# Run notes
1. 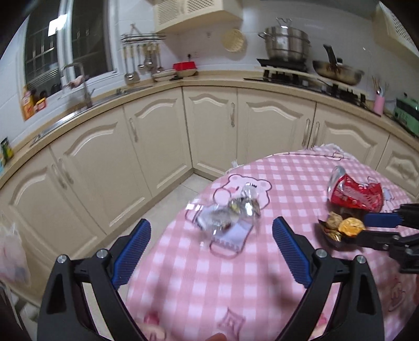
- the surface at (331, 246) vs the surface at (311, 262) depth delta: 7.6 centimetres
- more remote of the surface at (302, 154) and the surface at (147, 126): the surface at (147, 126)
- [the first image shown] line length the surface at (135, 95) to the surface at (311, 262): 92.5 centimetres
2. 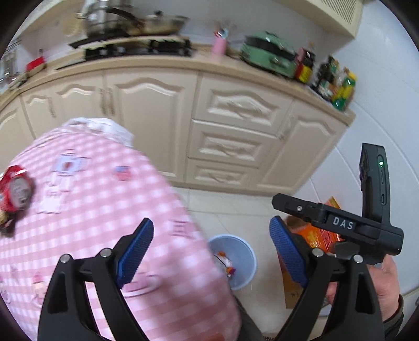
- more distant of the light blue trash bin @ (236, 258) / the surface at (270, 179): the surface at (270, 179)
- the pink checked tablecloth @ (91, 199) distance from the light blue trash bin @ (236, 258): 73.1 centimetres
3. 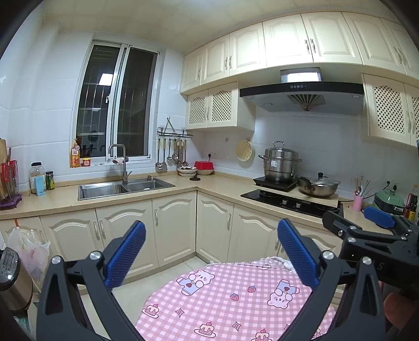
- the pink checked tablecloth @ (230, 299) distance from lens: 38.3 centimetres
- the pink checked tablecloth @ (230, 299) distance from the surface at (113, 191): 116.7 centimetres
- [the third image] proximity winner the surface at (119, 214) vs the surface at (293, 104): the surface at (119, 214)
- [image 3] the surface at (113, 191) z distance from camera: 114.2 centimetres
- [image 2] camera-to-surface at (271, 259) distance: 86.5 centimetres
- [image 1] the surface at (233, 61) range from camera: 114.9 centimetres
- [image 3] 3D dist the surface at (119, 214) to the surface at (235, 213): 82.0 centimetres
